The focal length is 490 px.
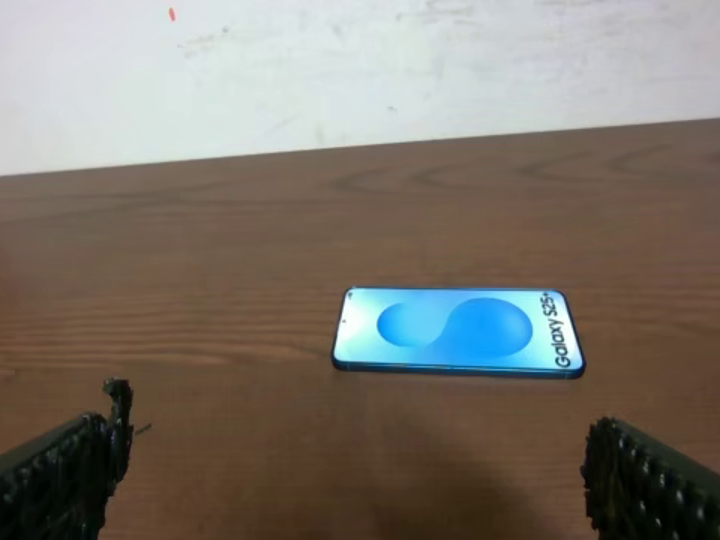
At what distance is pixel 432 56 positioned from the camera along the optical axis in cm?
55.1

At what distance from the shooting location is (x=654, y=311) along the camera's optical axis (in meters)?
0.335

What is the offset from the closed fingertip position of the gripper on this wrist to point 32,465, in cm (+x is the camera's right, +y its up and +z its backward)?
(-4.8, 0.4, 2.3)

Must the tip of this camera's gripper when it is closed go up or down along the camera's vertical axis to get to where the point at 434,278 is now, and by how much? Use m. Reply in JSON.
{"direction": "up", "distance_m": 0.027}

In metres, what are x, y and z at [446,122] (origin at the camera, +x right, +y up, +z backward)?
(0.105, 0.180, -0.594)

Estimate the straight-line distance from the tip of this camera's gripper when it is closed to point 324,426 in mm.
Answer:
197

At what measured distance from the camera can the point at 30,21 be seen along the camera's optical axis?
0.527m

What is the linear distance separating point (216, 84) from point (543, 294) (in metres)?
0.437

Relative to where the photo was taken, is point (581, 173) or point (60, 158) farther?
point (60, 158)

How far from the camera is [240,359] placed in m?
0.332

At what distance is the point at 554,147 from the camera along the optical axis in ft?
1.817

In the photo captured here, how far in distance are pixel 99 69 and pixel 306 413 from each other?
49.3cm

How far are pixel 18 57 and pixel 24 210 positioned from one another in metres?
0.177

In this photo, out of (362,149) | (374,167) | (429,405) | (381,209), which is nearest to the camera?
(429,405)

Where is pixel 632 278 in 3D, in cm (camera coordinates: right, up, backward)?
(20.3, -0.6, -36.4)

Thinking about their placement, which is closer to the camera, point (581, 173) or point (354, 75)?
point (581, 173)

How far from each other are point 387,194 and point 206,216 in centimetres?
18.6

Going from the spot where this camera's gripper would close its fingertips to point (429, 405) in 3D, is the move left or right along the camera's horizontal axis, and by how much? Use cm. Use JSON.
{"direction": "right", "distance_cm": 4.3}

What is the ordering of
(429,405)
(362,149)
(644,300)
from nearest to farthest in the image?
1. (429,405)
2. (644,300)
3. (362,149)

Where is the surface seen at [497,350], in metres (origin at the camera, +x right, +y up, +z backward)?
(0.088, -0.051, -0.312)

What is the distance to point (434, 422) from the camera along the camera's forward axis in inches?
10.98

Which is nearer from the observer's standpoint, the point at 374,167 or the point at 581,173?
the point at 581,173

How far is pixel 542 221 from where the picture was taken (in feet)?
1.432

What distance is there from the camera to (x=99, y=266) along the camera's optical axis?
0.438 meters

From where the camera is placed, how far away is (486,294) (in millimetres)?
355

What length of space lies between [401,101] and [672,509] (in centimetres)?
56.0

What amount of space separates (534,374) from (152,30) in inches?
20.67
